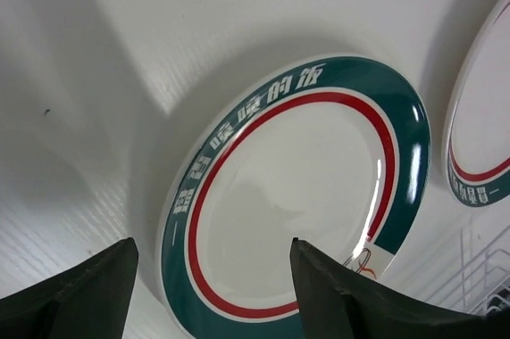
Query: Which is the shorter reach from the fingertips, the white plate at (477, 132) or the larger plate at (316, 157)?
Result: It's the larger plate that's closer.
